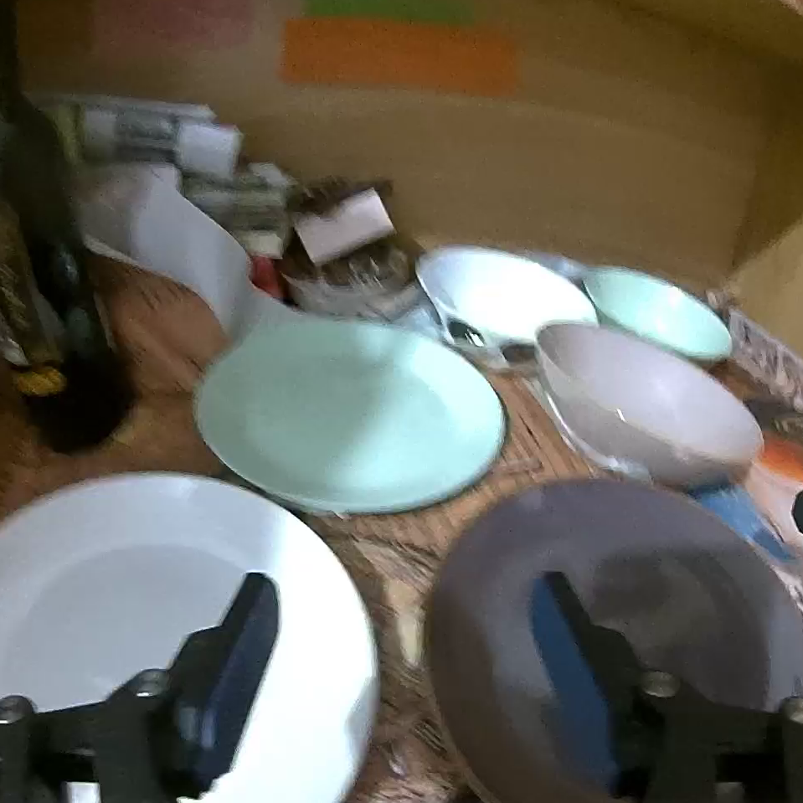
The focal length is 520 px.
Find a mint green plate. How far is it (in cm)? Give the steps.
Pixel: (339, 417)
Edge pixels: (195, 408), (505, 425)
Span in the image = sqrt((505 - 195)^2 + (425 - 408)^2) = 310 px
Physical span ≈ 18.2 cm
Distance = focal length * physical span / span in the image = 520 * 18.2 / 310 = 30.5 cm
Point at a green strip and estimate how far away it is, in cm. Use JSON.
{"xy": [404, 5], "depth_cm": 31.0}
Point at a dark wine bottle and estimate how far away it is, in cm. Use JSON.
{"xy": [13, 193], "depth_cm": 17.7}
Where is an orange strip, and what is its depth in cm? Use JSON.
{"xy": [321, 50], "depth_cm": 33.1}
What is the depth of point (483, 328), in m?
0.339
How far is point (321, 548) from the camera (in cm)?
21.0
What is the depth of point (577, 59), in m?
0.353
